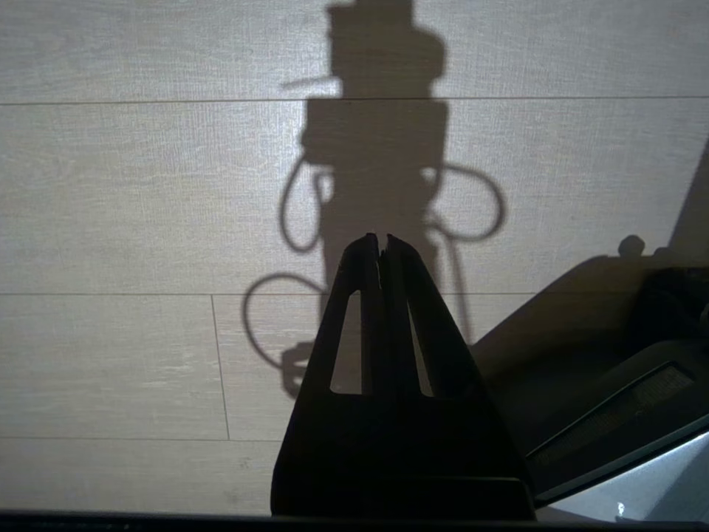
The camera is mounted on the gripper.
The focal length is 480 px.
Input: I'm trying to figure out if the spot at pixel [32, 235] or the spot at pixel [142, 25] is closer to the camera. Which?
Output: The spot at pixel [142, 25].
Input: From the spot at pixel [164, 201], how far is the spot at pixel [650, 188]?
Output: About 483 mm.
Input: What distance separates the spot at pixel [447, 157] from the spot at pixel [32, 235]?
Output: About 433 mm.
Input: Is the spot at pixel [447, 157] out past 1000 mm from the camera?
Output: No.
Input: Camera distance of the spot at pixel [650, 188]?
Output: About 482 mm.
Input: Please determine how far apart the spot at pixel [13, 267] and the spot at pixel [142, 25] are.
Output: About 292 mm.
